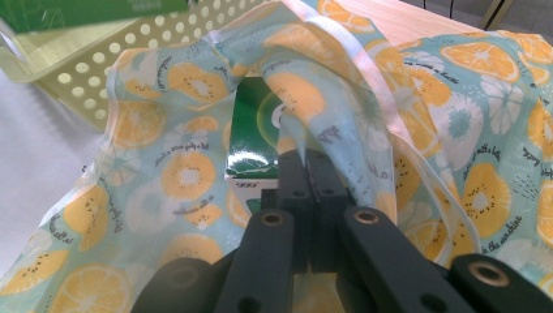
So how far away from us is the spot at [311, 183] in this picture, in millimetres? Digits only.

89

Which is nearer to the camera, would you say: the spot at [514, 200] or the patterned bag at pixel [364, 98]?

patterned bag at pixel [364, 98]

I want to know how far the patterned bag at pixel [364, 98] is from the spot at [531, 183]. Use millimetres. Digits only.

132

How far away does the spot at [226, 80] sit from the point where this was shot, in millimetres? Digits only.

187

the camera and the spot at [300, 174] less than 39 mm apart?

Nope.

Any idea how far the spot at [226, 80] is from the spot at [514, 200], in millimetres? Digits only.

189

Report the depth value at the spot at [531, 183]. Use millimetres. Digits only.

166

